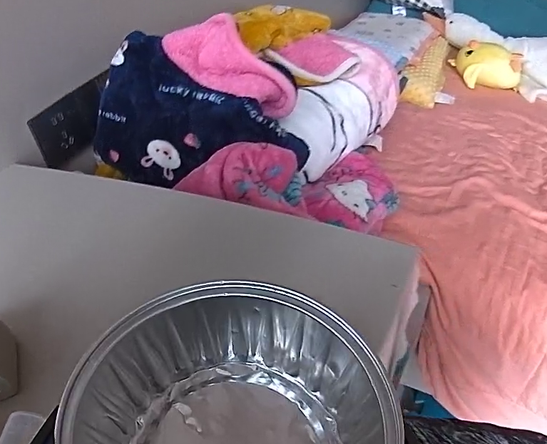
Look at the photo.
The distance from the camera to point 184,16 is twenty-nine inches.
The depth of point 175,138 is twenty inches.
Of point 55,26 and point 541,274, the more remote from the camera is point 541,274.
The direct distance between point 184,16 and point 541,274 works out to thirty inches.
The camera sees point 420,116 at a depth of forty inches.
